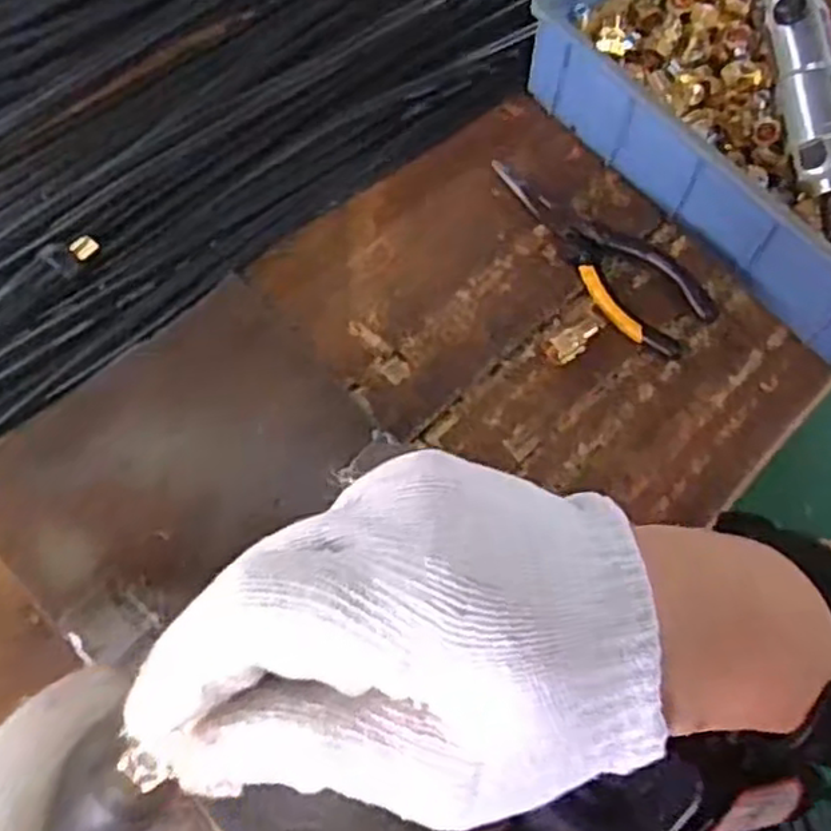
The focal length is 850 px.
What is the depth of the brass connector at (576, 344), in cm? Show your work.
Edges: (547, 358), (599, 324)
Physical span across the line of sight ≈ 3.6 cm
Span in pixels = sqrt((599 - 547)^2 + (358 - 324)^2) = 62 px
Depth = focal length * physical span / span in pixels = 850 * 3.6 / 62 = 49.4 cm
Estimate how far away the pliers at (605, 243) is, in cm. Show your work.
Edges: (491, 164), (683, 348)
Physical span across the line of sight ≈ 16.5 cm
Span in pixels = sqrt((683 - 491)^2 + (348 - 164)^2) = 266 px
Depth = focal length * physical span / span in pixels = 850 * 16.5 / 266 = 52.7 cm
